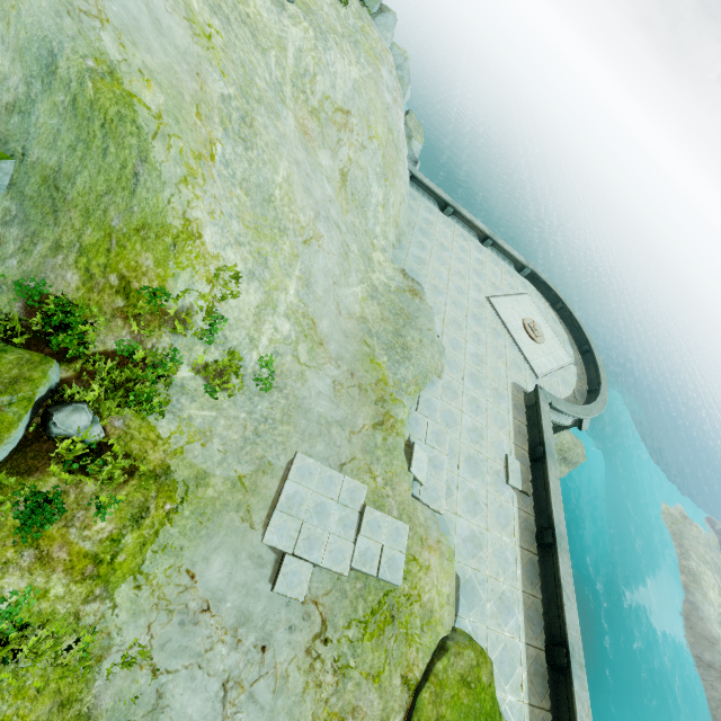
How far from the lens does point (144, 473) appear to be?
7461mm

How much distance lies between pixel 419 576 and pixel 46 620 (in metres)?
8.32

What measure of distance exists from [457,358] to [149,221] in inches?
538

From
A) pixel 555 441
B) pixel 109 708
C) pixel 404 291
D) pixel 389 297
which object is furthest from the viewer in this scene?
pixel 555 441

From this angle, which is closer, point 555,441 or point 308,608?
point 308,608

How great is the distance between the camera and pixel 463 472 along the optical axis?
14.0 m

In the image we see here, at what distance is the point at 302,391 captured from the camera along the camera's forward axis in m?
11.1

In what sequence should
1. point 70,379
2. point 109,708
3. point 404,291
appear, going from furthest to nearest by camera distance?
point 404,291 → point 70,379 → point 109,708

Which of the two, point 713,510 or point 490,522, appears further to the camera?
point 713,510

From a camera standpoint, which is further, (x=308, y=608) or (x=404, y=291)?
(x=404, y=291)

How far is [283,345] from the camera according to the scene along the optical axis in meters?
11.2

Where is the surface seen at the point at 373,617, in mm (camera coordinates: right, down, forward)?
(326, 6471, 9062)

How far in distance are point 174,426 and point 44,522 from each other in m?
2.84

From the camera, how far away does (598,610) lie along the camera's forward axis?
114ft

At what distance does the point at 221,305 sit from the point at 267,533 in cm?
591

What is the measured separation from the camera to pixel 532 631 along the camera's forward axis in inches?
478

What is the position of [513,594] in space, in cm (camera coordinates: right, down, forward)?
(528, 808, 1246)

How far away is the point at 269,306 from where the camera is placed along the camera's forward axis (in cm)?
1094

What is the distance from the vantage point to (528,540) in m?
14.1

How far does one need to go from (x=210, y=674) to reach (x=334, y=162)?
16510mm

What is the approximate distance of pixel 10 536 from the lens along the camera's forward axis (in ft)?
18.9

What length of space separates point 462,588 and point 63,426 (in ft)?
38.3

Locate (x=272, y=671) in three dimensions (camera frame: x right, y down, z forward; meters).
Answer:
(-1.84, 6.48, 7.50)
